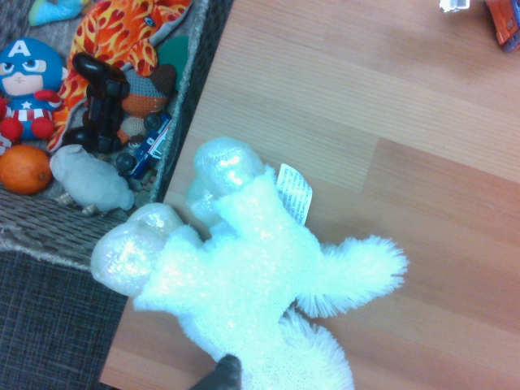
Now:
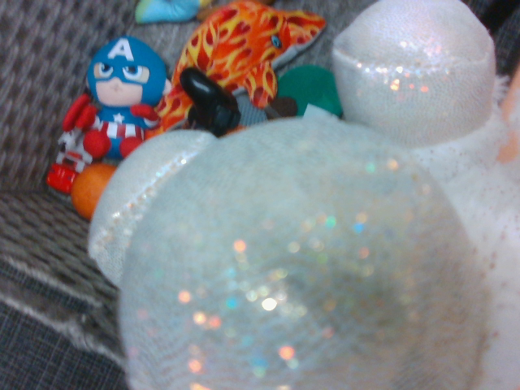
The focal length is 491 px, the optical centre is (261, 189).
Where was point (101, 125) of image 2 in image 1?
[13, 113]
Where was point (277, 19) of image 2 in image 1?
[147, 3]
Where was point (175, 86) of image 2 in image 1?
[70, 71]
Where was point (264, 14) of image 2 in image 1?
[135, 1]
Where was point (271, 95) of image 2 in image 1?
[152, 64]
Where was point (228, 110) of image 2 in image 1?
[117, 82]
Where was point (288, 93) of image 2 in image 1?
[166, 61]
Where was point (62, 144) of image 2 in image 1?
out of view
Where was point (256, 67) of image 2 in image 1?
[136, 44]
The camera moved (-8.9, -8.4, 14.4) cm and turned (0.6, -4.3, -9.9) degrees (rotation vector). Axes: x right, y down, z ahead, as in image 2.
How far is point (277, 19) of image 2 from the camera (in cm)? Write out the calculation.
In image 1: (147, 3)
Lens distortion: small
Without the rotation = (147, 3) rotated by (-0.6, 4.3, 9.9) degrees = (218, -2)
Disparity in x = 218 - 277 = -59 px
Pixels from centre = 218 - 261 = -43 px
Depth = (focal length · move right - pixels from centre · move ahead) / disparity = (491 · (-8.9) - (-43) · 14.4) / (-59) = (-4369.9 - (-619.2)) / (-59) = -3750.7 / (-59) = 63.6 cm
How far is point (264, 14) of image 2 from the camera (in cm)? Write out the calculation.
In image 1: (135, 1)
Lens distortion: small
Without the rotation = (135, 1) rotated by (-0.6, 4.3, 9.9) degrees = (207, -6)
Disparity in x = 207 - 264 = -57 px
Pixels from centre = 207 - 261 = -54 px
Depth = (focal length · move right - pixels from centre · move ahead) / disparity = (491 · (-8.9) - (-54) · 14.4) / (-57) = (-4369.9 - (-777.6)) / (-57) = -3592.3 / (-57) = 63.0 cm
